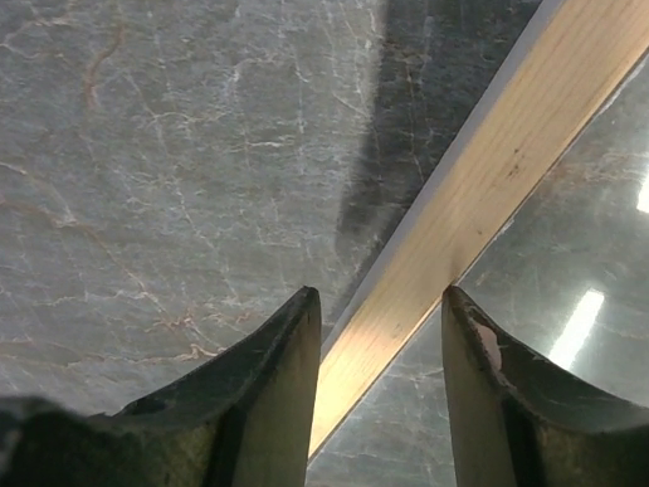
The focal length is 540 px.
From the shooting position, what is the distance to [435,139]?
12.7 cm

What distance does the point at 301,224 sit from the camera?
0.159m

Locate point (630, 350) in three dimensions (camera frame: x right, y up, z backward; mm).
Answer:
(87, -31, -146)

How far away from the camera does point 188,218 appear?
17.2 centimetres

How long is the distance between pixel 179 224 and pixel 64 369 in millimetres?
131

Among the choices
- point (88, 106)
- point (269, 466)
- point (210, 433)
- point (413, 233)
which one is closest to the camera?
point (210, 433)

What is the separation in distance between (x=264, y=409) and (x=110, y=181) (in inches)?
4.59

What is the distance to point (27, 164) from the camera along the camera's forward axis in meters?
0.182

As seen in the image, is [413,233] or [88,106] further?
[88,106]

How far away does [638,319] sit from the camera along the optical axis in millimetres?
138

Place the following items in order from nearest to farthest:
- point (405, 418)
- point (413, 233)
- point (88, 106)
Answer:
point (413, 233) → point (88, 106) → point (405, 418)

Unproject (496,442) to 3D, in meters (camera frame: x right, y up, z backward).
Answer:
(0.024, -0.027, -0.073)

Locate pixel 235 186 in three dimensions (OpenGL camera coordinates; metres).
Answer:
(-0.025, 0.016, -0.158)

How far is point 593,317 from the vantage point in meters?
0.143

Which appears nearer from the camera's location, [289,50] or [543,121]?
[543,121]

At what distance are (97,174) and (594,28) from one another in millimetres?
145

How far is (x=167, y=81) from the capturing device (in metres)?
0.143

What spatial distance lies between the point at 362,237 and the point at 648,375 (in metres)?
0.093

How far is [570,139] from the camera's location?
96mm

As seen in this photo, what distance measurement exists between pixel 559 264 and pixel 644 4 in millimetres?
73

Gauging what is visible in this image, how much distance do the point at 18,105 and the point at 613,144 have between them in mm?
162

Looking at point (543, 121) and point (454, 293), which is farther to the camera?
point (454, 293)

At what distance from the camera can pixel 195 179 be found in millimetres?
161
